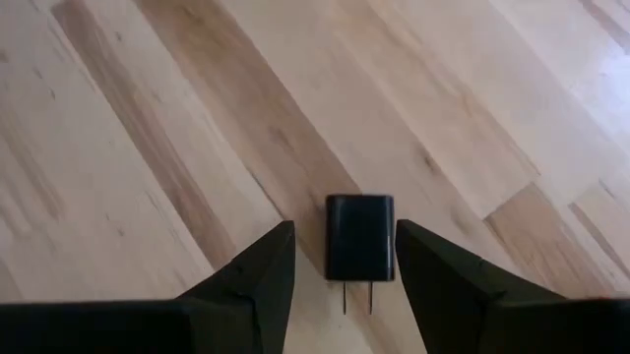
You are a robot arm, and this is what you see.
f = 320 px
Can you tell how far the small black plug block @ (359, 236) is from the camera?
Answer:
14.0 centimetres.
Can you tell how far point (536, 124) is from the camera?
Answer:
18.0 centimetres.
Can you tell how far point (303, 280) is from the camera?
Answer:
16.8 centimetres.
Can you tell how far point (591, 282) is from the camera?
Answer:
16.6 centimetres.
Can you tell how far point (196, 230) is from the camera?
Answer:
17.3 centimetres.
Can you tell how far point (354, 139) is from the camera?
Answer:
18.0 centimetres.
